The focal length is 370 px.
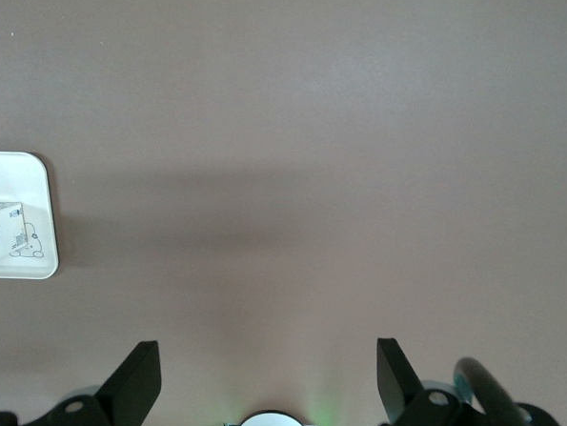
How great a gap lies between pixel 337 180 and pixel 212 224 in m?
0.220

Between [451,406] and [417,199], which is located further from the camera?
[417,199]

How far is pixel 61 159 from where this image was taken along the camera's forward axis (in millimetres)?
604

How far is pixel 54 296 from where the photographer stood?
0.670 meters

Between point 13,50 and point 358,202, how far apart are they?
580 mm

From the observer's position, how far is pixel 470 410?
103 mm

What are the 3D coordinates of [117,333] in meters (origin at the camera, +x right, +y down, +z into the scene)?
(-0.304, 0.220, 0.682)

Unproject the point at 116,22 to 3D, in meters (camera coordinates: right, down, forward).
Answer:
(-0.247, -0.283, 0.546)

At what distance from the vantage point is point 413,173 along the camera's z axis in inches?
22.80

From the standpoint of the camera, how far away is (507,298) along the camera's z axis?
2.048 ft

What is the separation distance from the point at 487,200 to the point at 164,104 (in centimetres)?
53.4

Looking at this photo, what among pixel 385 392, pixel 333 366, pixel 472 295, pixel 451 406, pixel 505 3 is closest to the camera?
pixel 451 406

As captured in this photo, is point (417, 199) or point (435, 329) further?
point (435, 329)

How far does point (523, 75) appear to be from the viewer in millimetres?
533

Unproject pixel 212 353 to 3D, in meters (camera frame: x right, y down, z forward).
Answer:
(-0.132, 0.258, 0.682)

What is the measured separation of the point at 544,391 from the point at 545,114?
503mm

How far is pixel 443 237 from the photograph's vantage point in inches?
23.74

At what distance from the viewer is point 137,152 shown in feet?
1.950

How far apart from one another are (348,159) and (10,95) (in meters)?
0.538

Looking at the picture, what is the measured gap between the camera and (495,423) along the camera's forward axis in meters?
0.095

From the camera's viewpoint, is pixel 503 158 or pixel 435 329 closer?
pixel 503 158

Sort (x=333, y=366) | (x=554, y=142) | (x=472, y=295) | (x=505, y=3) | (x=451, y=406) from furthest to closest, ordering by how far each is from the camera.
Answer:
(x=333, y=366) → (x=472, y=295) → (x=554, y=142) → (x=505, y=3) → (x=451, y=406)

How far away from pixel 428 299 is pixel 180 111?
1.696 ft
